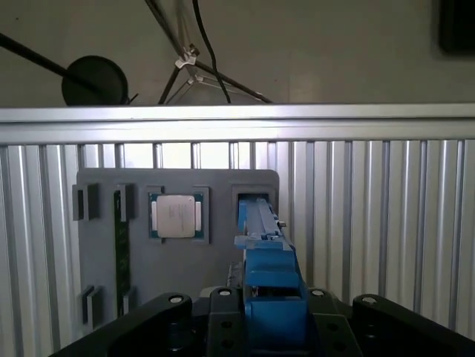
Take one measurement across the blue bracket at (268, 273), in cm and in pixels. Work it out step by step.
Physical span ≈ 2.3 cm
Edge pixels: (244, 277), (298, 269)
Span in the image = sqrt((298 - 244)^2 + (277 - 269)^2) = 55 px
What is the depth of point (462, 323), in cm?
32.2
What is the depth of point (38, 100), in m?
1.076
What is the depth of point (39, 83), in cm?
107.5
